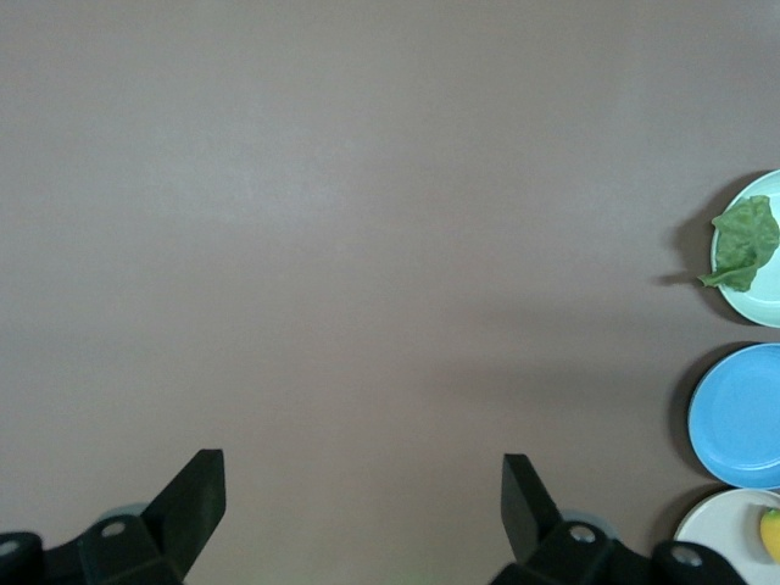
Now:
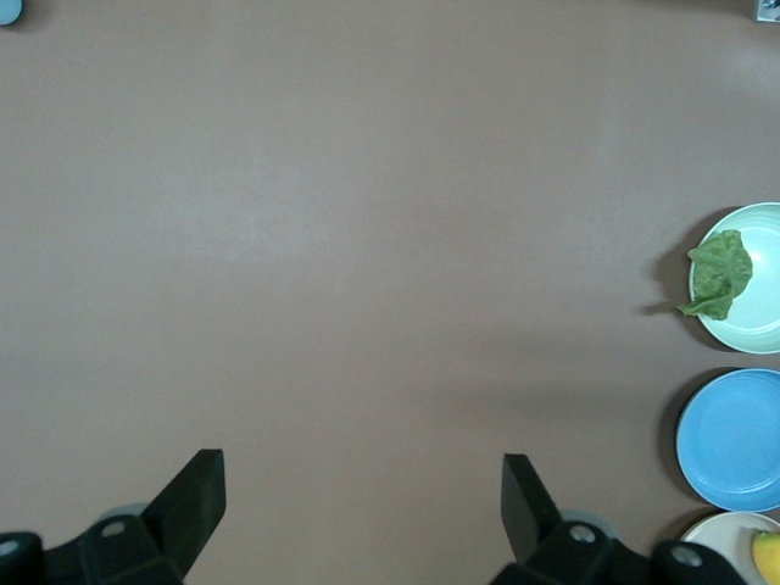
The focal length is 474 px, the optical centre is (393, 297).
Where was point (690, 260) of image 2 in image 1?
[714, 227]
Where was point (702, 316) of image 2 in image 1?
[723, 287]
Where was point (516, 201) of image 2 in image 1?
[530, 162]
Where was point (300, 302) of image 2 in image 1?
[299, 267]
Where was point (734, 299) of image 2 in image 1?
[758, 269]
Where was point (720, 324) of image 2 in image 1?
[742, 296]
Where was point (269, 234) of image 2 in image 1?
[267, 194]
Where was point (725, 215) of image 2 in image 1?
[755, 179]
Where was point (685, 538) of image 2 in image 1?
[692, 514]
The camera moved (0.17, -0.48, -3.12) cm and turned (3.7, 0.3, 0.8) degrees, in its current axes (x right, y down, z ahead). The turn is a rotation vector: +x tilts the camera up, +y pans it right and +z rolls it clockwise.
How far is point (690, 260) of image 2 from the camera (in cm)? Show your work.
In image 1: (714, 227)
Lens distortion: small
Corrected for the turn = (714, 227) rotated by (-3.7, -0.3, -0.8) degrees = (707, 254)
Shift in x = 707 - 690 = 17 px
Pixels from centre = 707 - 393 = 314 px
Depth = (focal length · move right - pixels from centre · move ahead) / shift = (474 · 0.17 - 314 · (-3.12)) / 17 = (80.58 - (-979.68)) / 17 = 1060.26 / 17 = 62.4 cm
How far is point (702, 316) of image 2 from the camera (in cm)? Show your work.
In image 1: (723, 287)
Lens distortion: small
Corrected for the turn = (723, 287) rotated by (-3.7, -0.3, -0.8) degrees = (720, 313)
Shift in x = 720 - 702 = 18 px
Pixels from centre = 720 - 393 = 327 px
Depth = (focal length · move right - pixels from centre · move ahead) / shift = (474 · 0.17 - 327 · (-3.12)) / 18 = (80.58 - (-1020.24)) / 18 = 1100.82 / 18 = 61.2 cm
